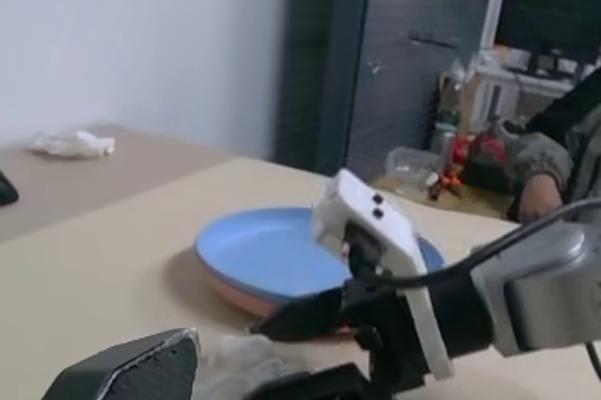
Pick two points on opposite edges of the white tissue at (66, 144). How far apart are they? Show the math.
Physical size ≈ 8.1 cm
Edges: (34, 144), (114, 144)
Size in pixels = 114 − 34 = 80 px
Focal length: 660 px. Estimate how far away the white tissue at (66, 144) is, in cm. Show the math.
Distance from the camera = focal length × physical size ÷ size in pixels = 660 × 8.1 ÷ 80 = 66.8 cm
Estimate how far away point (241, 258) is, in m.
0.515
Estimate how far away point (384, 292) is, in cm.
32.9
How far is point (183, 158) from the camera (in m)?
0.776
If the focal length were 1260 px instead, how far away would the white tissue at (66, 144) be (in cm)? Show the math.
Distance from the camera = focal length × physical size ÷ size in pixels = 1260 × 8.1 ÷ 80 = 127.6 cm
